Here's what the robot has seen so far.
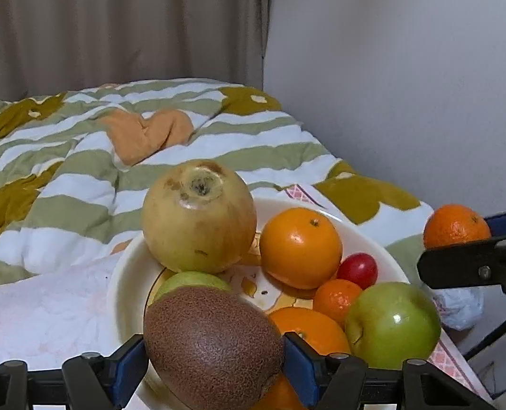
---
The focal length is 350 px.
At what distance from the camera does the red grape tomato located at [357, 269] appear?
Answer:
0.234 m
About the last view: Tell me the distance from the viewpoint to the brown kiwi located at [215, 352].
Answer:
0.122 m
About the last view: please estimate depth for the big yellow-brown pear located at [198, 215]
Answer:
0.191 m
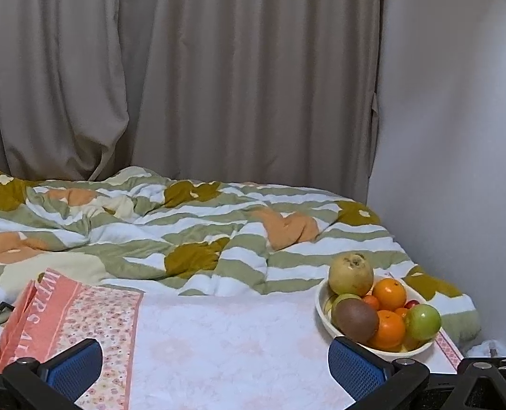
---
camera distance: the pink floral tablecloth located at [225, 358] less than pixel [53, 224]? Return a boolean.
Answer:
true
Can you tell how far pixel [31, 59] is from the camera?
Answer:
1.137 m
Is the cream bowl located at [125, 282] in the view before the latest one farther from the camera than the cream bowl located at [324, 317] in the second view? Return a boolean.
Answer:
false
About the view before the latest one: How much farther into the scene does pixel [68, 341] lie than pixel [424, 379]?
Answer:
0.109 m
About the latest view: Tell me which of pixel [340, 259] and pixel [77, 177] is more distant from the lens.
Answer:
pixel [77, 177]
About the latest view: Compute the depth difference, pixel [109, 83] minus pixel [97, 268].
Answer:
0.436 m
